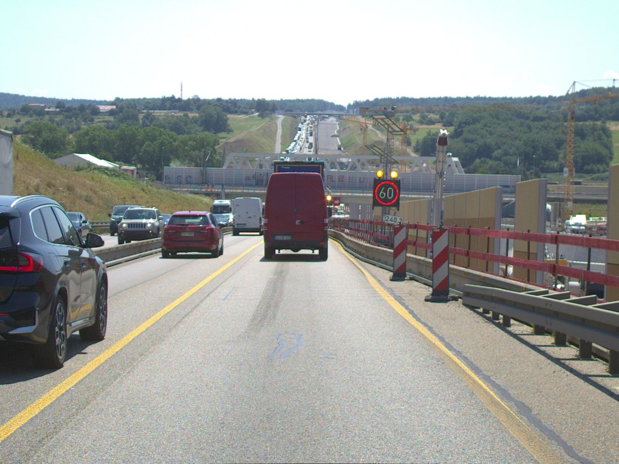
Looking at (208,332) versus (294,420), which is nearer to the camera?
(294,420)

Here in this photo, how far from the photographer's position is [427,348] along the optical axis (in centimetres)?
1458

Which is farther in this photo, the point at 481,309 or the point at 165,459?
the point at 481,309

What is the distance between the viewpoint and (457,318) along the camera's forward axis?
1846 centimetres

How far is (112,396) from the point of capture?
10629mm

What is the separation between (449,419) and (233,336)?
6.23 m

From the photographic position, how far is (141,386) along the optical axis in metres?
11.1

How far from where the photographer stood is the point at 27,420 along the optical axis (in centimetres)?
939

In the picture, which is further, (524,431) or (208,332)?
(208,332)

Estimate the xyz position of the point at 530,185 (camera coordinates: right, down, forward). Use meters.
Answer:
(8.03, -1.69, 48.16)

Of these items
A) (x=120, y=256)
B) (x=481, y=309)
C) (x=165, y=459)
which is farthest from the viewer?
(x=120, y=256)

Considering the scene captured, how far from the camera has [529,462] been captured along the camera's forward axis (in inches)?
314

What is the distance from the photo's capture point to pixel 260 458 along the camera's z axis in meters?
8.03

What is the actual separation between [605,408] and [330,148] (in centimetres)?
5752

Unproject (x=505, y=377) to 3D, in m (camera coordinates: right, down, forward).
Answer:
(1.79, 1.31, 12.08)

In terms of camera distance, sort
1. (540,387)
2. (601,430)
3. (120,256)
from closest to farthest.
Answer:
(601,430) → (540,387) → (120,256)

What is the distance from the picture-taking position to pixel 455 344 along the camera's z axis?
587 inches

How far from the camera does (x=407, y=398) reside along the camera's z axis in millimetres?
10669

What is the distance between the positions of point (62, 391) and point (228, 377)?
1.67 m

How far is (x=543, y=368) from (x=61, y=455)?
5.92 meters

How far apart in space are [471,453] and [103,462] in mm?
2254

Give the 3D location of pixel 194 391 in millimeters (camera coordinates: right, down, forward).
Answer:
(-957, 1324, 11069)

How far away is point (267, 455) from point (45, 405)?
2.55 meters
